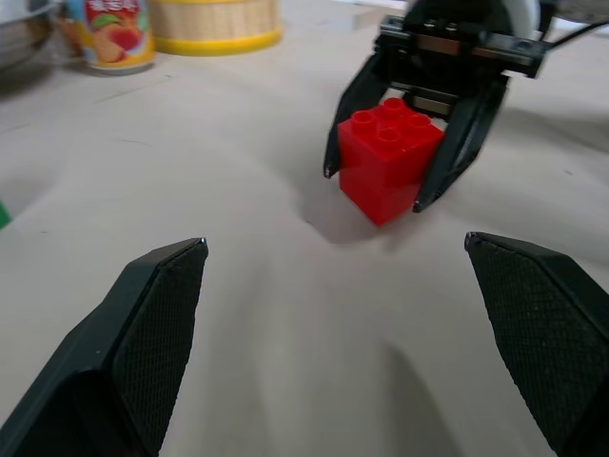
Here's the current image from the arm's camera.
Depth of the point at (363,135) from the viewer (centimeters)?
Somewhere near 15.0 centimeters.

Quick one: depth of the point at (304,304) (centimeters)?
14.3 centimeters, roughly.

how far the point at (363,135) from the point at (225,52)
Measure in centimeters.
Best guess: 31.9 centimeters.

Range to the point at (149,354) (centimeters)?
The depth is 6.7 centimeters.

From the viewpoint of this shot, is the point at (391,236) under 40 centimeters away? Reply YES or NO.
YES

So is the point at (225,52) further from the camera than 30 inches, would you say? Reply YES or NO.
NO

